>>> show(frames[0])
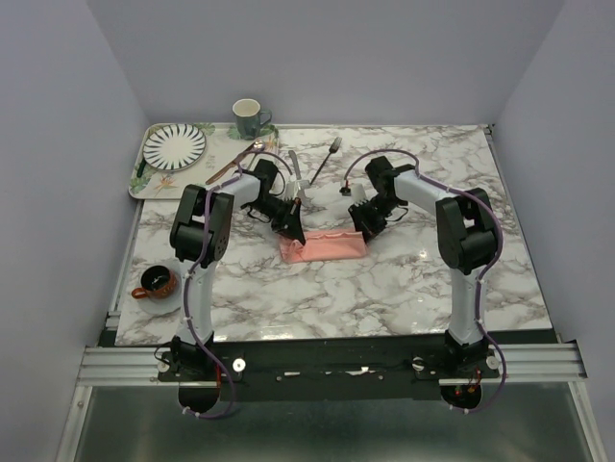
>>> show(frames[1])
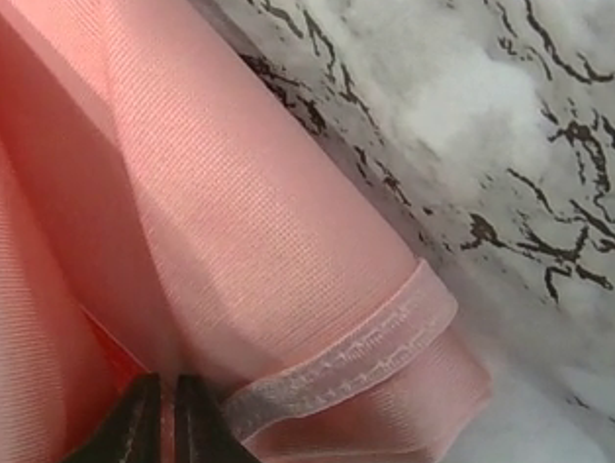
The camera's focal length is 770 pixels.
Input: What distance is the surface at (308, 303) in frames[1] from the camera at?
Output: The surface at (308, 303) in frames[1] sits 109 mm from the camera.
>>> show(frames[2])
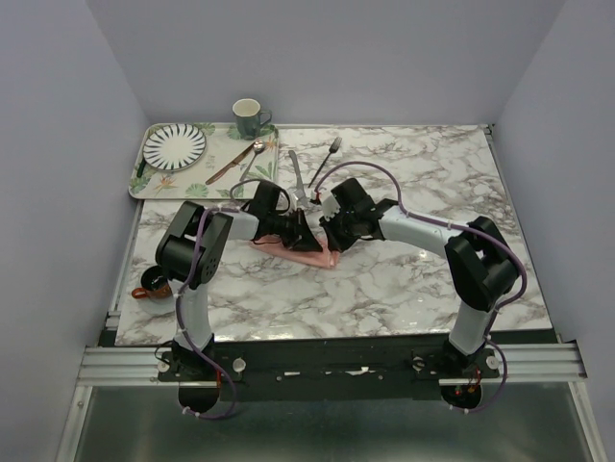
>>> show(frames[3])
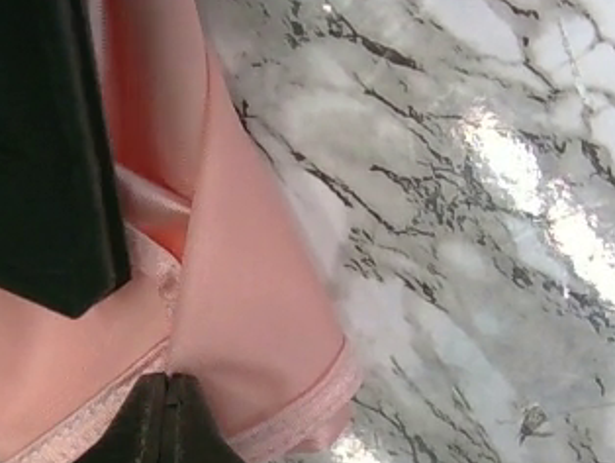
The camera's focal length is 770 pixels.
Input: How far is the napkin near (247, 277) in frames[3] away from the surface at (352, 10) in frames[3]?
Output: The napkin near (247, 277) in frames[3] and the surface at (352, 10) in frames[3] sit about 57 mm from each other.
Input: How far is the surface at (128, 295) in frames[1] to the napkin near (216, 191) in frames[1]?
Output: Measured in 3D, the distance from the surface at (128, 295) in frames[1] to the napkin near (216, 191) in frames[1] is 30 mm.
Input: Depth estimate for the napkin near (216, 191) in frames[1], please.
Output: Measured from the camera, the napkin near (216, 191) in frames[1] is 108 mm away.
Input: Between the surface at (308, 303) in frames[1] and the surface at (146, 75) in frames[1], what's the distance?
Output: The distance of the surface at (308, 303) in frames[1] from the surface at (146, 75) in frames[1] is about 39 mm.
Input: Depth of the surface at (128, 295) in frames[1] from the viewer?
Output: The image puts the surface at (128, 295) in frames[1] at a depth of 127 mm.
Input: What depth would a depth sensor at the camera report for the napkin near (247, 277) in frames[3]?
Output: The scene depth at the napkin near (247, 277) in frames[3] is 150 mm.
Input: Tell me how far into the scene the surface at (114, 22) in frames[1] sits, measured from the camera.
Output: The surface at (114, 22) in frames[1] is at a depth of 106 mm.
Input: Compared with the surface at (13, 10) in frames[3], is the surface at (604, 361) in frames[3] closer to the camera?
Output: No
